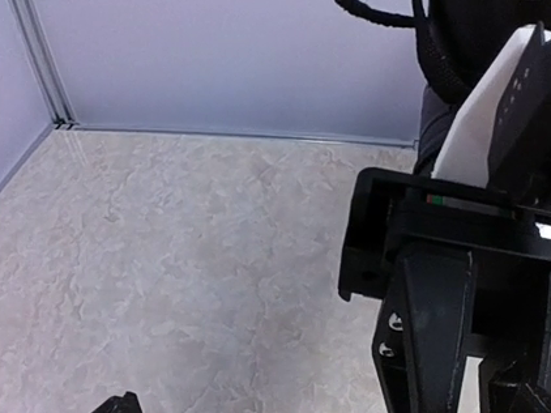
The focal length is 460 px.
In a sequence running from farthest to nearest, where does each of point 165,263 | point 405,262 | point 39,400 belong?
point 165,263
point 39,400
point 405,262

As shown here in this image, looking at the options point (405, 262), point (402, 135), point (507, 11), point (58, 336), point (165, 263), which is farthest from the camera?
point (402, 135)

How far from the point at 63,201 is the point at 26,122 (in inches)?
9.39

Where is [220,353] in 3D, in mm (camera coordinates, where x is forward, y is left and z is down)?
(420, 54, 138)

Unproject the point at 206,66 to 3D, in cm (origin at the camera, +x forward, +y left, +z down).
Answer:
(67.9, 10.7, -21.3)

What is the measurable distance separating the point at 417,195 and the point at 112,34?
26.66 inches

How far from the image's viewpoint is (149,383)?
402 millimetres

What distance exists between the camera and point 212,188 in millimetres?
586

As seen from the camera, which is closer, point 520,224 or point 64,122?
point 520,224

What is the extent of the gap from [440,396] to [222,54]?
2.066 feet

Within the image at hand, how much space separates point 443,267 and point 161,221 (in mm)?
473

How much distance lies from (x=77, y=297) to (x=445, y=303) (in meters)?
0.464

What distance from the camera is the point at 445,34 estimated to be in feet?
0.545

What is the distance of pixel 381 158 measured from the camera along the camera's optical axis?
1.942 feet

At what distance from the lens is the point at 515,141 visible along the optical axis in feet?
0.273

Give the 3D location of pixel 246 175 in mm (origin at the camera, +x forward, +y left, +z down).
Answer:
(597, 38, -40)

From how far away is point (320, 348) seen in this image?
1.349 ft

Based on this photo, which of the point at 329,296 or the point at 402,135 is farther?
the point at 402,135

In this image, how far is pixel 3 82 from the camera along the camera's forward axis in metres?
0.659

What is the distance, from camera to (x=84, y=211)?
585 millimetres

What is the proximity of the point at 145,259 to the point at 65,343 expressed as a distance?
0.435 feet

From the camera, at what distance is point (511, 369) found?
0.133m

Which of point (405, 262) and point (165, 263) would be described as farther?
point (165, 263)
